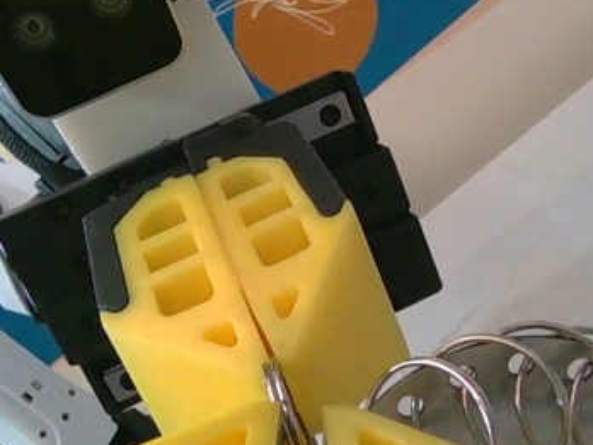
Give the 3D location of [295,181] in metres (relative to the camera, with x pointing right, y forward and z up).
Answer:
(0.000, 0.134, 0.008)

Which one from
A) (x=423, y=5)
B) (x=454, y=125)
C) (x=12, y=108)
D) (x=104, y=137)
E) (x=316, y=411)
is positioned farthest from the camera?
(x=454, y=125)

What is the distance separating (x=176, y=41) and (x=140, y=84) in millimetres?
14

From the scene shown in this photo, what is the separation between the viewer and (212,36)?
0.165 meters

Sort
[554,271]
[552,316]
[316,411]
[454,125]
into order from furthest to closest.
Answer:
[454,125] > [554,271] > [552,316] > [316,411]

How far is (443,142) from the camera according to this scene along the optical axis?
78.1 cm

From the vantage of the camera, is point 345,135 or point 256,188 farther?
point 345,135

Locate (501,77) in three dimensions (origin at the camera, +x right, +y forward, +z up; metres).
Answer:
(0.237, 0.764, 0.167)

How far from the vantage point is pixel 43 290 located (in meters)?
0.164

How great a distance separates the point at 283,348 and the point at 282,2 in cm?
65.4

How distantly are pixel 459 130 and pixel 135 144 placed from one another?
660 millimetres

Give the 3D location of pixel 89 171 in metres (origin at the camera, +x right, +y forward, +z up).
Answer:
(-0.052, 0.168, 0.013)

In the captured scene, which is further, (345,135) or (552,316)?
(552,316)

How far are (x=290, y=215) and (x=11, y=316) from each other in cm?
70.7

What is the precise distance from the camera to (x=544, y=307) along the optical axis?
0.508 m

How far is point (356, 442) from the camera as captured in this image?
0.079 metres

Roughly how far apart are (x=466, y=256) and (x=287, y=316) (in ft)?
1.769

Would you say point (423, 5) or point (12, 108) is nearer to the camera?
point (12, 108)

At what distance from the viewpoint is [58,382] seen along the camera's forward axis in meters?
0.482

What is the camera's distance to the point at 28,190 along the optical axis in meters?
0.317

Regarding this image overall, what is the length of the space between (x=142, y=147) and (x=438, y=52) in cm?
63.5

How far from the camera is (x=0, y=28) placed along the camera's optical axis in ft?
0.452

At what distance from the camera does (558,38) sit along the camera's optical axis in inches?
29.78
